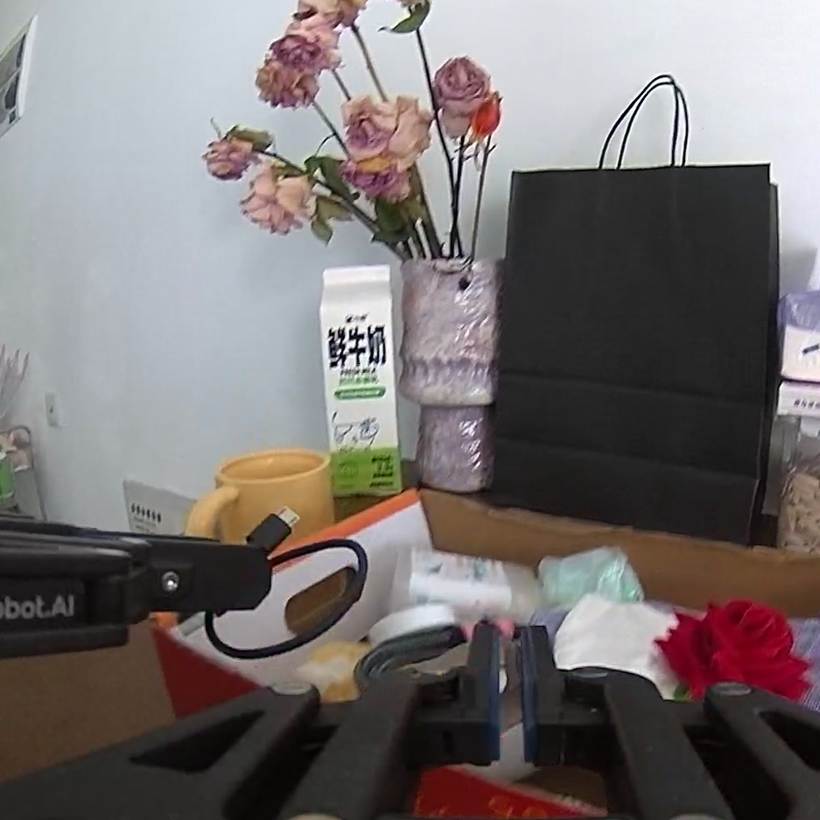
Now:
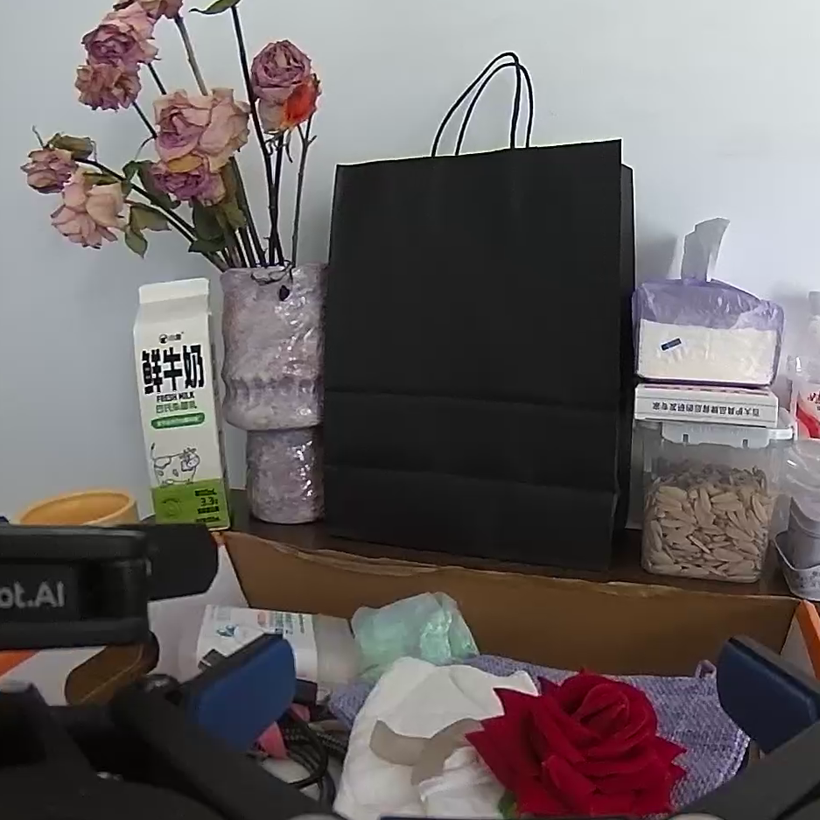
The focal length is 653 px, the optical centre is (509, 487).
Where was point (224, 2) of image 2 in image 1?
[409, 22]
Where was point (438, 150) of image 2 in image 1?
[604, 162]
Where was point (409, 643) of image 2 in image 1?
[588, 586]
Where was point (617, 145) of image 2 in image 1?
[766, 168]
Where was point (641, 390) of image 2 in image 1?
[783, 389]
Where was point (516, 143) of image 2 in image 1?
[676, 160]
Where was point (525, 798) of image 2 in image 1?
[696, 686]
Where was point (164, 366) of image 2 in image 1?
[348, 343]
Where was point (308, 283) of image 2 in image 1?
[485, 276]
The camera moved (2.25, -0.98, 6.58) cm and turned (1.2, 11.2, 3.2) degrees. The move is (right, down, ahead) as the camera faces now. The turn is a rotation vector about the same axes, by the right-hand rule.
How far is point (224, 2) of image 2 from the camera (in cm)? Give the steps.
Match in image 1: (409, 22)
Lens distortion: too large to triangulate
Depth ≈ 32.8 cm
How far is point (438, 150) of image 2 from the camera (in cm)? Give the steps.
Match in image 1: (604, 162)
Lens distortion: too large to triangulate
Depth ≈ 56.1 cm
